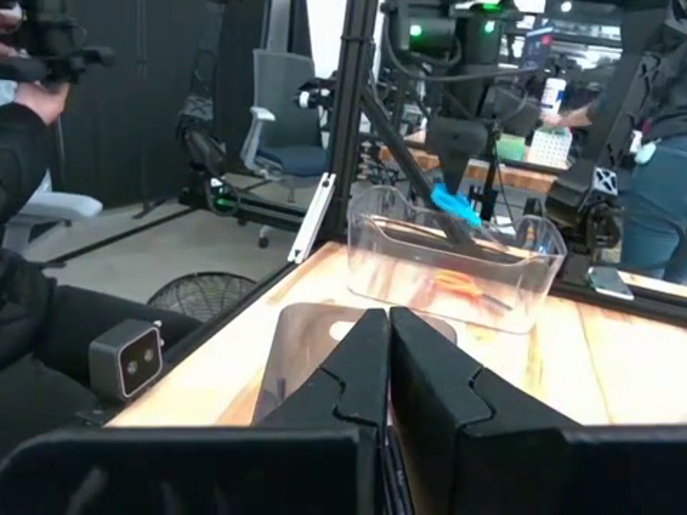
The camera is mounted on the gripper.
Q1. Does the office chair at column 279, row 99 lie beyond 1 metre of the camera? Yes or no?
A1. Yes.

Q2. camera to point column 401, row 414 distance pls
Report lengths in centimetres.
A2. About 9.2 centimetres.

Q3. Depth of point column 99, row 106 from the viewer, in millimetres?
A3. About 2696 millimetres.

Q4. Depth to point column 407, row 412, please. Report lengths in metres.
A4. About 0.087 metres.

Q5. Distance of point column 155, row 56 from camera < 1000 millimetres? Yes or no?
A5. No.

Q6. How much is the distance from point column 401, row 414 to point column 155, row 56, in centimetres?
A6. About 329.0 centimetres.

